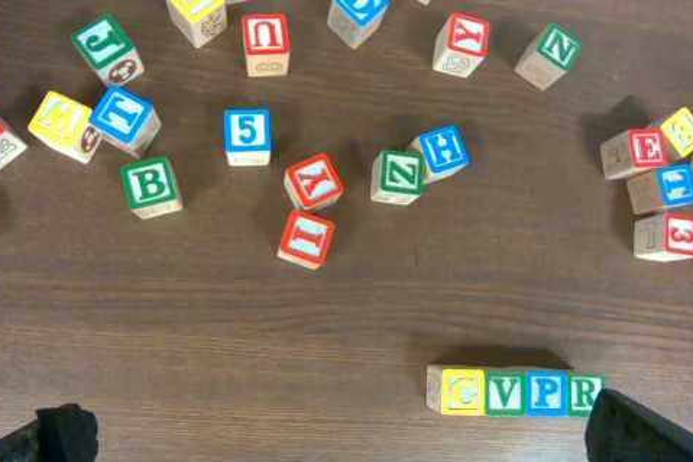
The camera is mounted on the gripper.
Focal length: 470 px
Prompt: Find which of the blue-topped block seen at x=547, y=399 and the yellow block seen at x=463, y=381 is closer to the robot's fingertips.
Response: The yellow block

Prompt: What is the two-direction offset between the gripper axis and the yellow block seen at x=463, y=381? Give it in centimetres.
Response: 9.2 centimeters right, then 13.9 centimeters down

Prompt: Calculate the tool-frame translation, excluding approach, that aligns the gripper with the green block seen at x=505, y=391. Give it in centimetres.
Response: 12.2 centimeters right, then 14.7 centimeters down

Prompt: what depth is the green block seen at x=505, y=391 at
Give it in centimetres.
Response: 31.9 centimeters

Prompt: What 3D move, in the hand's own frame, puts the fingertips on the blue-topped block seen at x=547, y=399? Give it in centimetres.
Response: 15.2 centimeters right, then 15.5 centimeters down, then 17.8 centimeters forward

